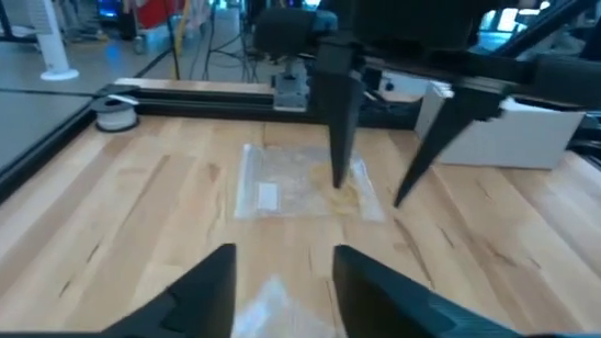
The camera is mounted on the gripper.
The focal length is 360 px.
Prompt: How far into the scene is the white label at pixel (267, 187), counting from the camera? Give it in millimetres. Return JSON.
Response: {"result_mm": 413}

